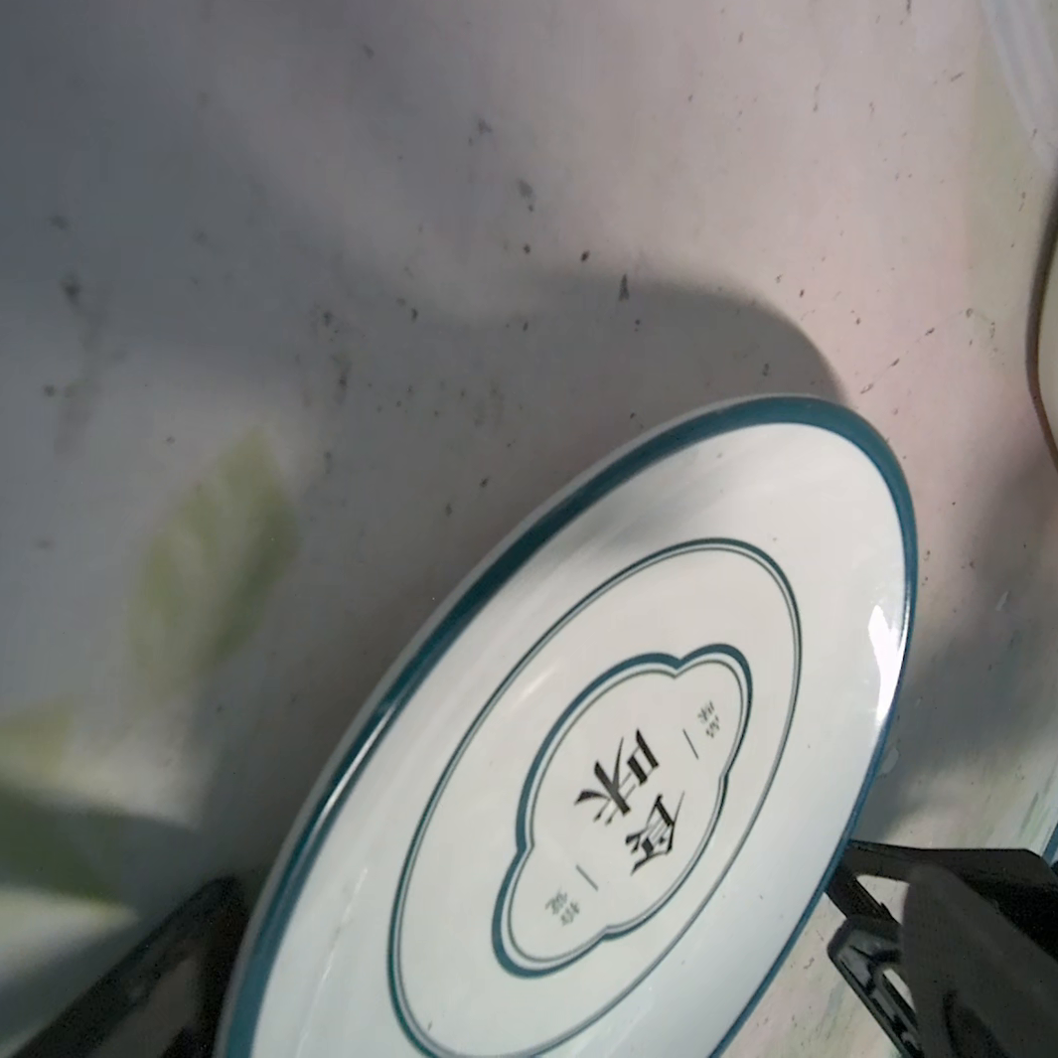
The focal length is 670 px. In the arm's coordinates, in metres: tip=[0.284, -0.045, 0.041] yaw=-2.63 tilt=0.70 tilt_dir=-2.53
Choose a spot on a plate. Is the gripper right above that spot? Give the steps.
Plate: pixel (548, 877)
Where the gripper would land: (493, 789)
Error right in the picture ≈ 0.012 m
Error up in the picture ≈ -0.031 m
Picture right, in the arm's axes = (cos(yaw), sin(yaw)) = (cos(-2.63), sin(-2.63)) = (-0.872, -0.490)
Picture up, in the arm's axes = (-sin(yaw), cos(yaw)) = (0.490, -0.872)
Move = error right * picture right + error up * picture up = 0.012 * (-0.872, -0.490) + (-0.031) * (0.490, -0.872) = (-0.026, 0.021) m
Goal = tip + move = (0.284, -0.045) + (-0.026, 0.021) = (0.258, -0.024) m
Length of the move = sqrt((-0.026)^2 + 0.021^2) = 0.033 m
Lined up (within 0.02 m)? 0.033 >= 0.02, so no
